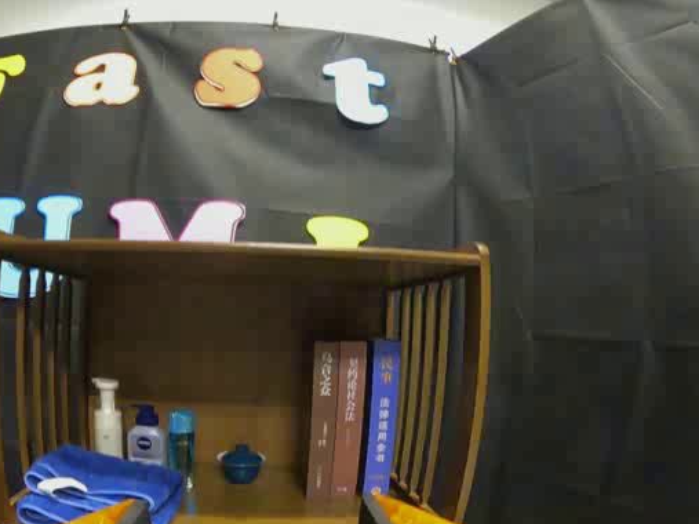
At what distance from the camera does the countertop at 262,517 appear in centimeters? 48.2
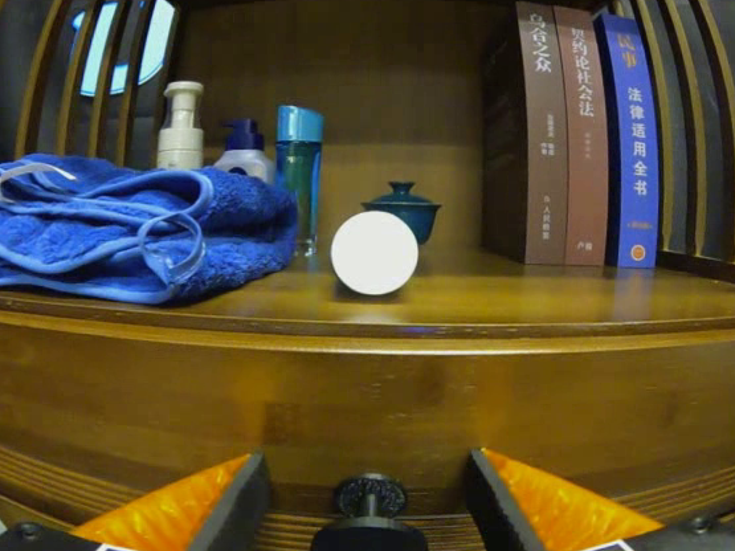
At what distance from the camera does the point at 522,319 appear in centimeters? 14.8
